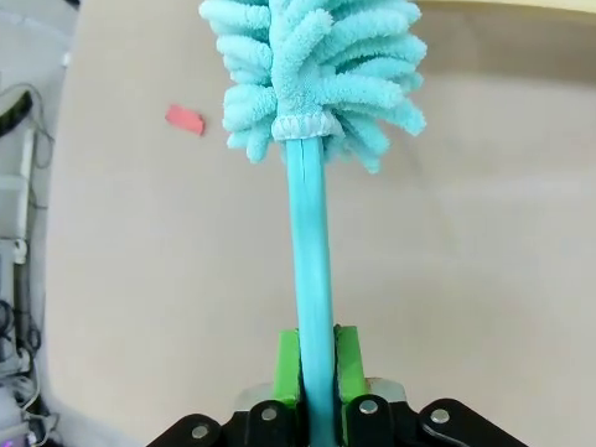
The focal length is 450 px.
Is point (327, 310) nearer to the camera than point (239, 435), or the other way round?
Point (239, 435).

